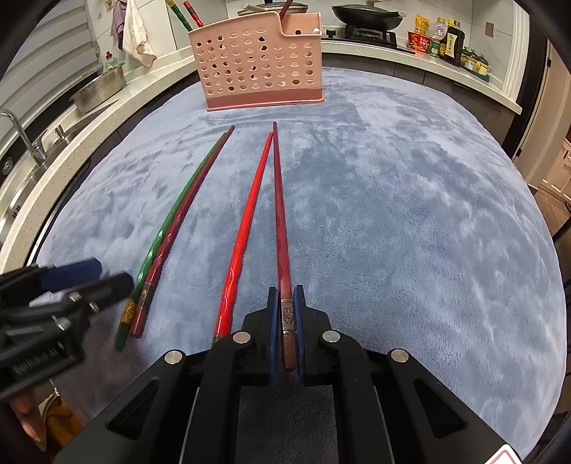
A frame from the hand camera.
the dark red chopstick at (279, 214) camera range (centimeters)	15.7
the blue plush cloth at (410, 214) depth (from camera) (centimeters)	14.6
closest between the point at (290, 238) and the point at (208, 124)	point at (290, 238)
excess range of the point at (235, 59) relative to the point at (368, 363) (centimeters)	15.9
